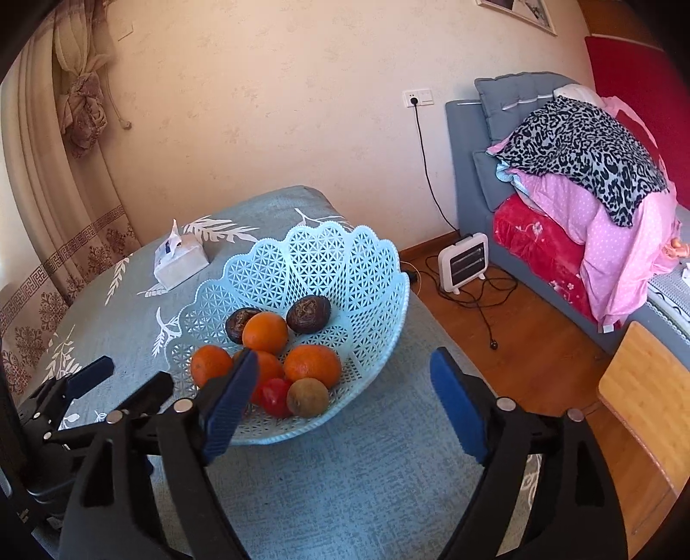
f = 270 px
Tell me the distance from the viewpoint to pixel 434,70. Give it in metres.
1.012 m
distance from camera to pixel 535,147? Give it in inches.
34.9 in
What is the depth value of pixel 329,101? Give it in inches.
39.4 in
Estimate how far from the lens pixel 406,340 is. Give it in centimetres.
20.4 cm
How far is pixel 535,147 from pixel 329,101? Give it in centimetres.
100.1 cm
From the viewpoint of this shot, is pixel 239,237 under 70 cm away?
yes
